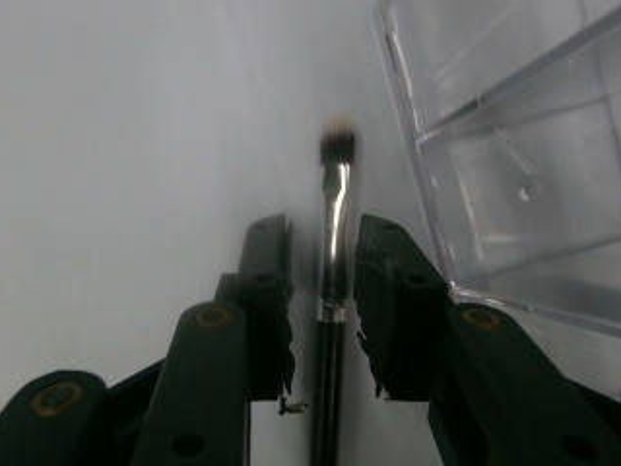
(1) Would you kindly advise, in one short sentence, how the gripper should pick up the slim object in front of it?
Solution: Close the jaws gently around its handle or metal collar, and avoid crushing the bristles.
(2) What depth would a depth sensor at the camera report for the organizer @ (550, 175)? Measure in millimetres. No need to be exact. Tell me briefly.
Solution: About 123 mm from the camera.
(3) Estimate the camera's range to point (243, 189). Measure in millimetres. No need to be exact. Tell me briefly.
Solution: Its depth is about 113 mm.
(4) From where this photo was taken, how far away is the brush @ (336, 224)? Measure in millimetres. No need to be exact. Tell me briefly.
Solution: 116 mm or so.
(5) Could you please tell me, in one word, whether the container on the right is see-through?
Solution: Yes
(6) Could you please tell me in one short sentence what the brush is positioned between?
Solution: The brush is between the two dark jaws of the gripper.
